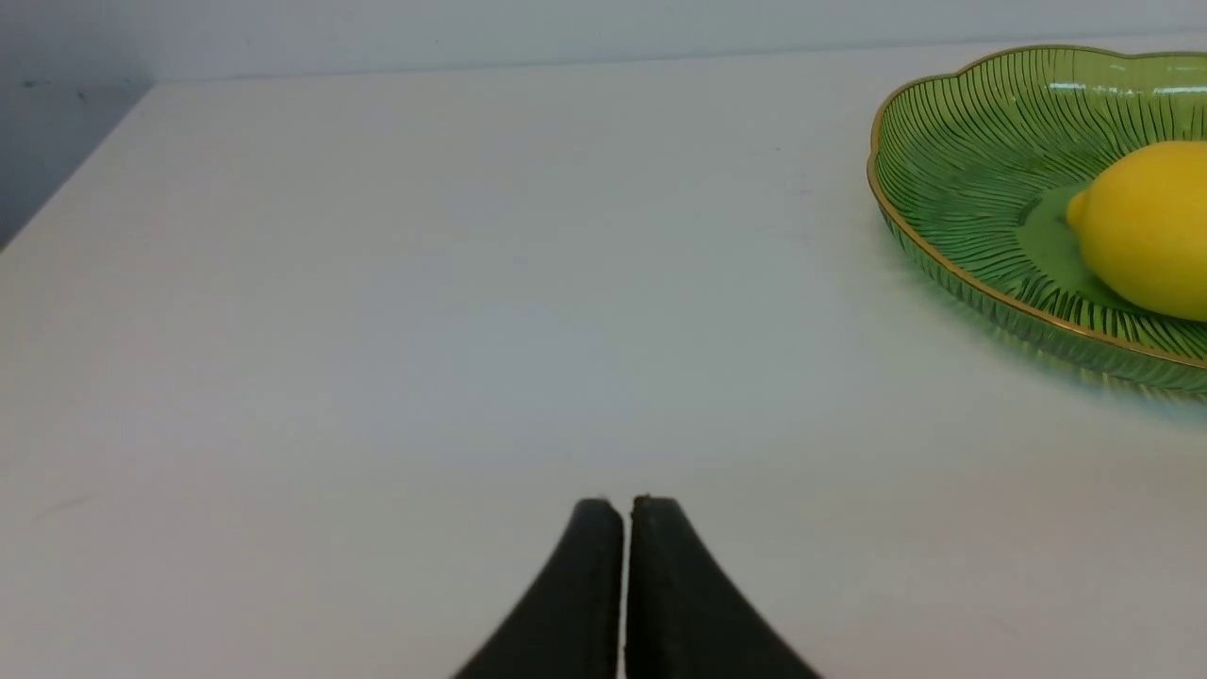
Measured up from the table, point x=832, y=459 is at 0.000m.
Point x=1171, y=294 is 0.018m above the table.
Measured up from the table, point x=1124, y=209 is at 0.044m.
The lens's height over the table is 0.234m.
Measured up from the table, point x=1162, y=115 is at 0.025m.
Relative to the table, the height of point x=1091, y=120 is 0.020m.
